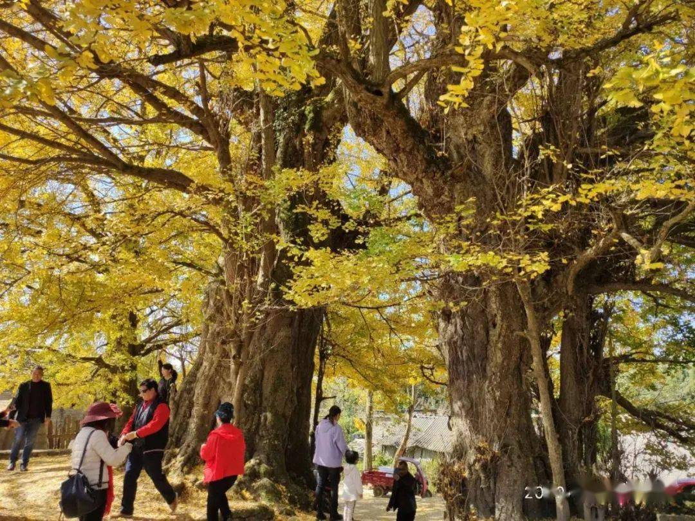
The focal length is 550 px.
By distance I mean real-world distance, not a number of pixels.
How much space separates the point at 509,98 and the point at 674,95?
465 centimetres

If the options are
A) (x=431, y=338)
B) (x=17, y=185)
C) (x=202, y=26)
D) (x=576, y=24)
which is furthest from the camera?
(x=431, y=338)

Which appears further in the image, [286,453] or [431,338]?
[431,338]

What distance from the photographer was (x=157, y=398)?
19.8 feet

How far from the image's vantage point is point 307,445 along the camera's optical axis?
9.22m

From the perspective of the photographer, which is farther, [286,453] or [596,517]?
[286,453]

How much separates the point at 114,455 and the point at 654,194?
4.80 m

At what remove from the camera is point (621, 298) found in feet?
38.9

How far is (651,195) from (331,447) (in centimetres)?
463

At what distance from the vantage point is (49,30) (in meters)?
5.59

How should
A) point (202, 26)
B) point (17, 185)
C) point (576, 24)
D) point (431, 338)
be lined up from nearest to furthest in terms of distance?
1. point (202, 26)
2. point (576, 24)
3. point (17, 185)
4. point (431, 338)

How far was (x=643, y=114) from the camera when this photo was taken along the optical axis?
321 inches

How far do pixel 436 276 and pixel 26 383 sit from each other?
233 inches

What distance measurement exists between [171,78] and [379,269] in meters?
6.29

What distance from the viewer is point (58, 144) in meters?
7.76

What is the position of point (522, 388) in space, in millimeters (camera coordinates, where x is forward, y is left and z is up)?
(7590, -2393, -1749)

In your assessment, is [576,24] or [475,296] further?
[475,296]

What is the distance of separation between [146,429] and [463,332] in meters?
4.35

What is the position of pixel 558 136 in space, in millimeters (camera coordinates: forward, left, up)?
(7281, -2769, 1636)

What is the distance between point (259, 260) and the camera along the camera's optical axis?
30.4 feet

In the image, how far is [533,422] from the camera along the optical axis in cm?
798

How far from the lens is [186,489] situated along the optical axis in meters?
7.71

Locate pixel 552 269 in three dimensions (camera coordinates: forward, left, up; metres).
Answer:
(7.91, -2.93, -0.12)
